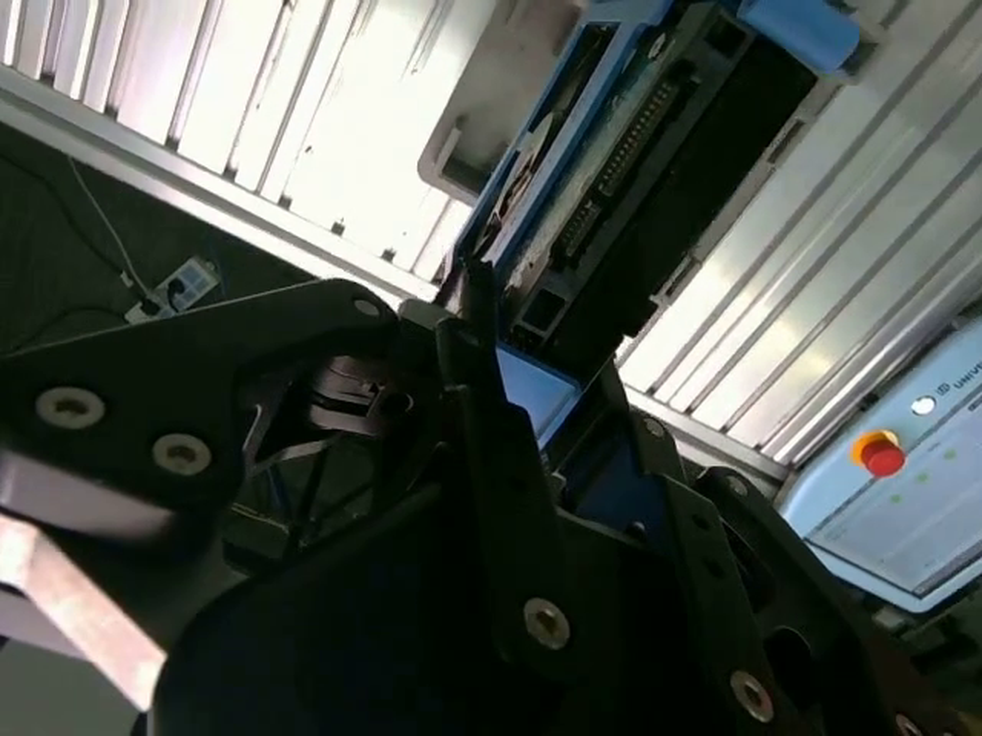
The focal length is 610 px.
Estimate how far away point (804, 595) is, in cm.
9.8
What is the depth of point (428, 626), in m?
0.066
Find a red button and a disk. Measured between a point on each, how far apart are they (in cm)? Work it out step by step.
Red button: pixel (878, 454), depth ≈ 45.7 cm
Disk: pixel (660, 138), depth ≈ 10.8 cm
Gap across the image ≈ 28.6 cm
Depth gap = 45.7 − 10.8 = 34.9 cm
Total distance = √(gap across the image² + depth gap²) = √(28.6² + 34.9²) = 45.1 cm
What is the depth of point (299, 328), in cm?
9.3
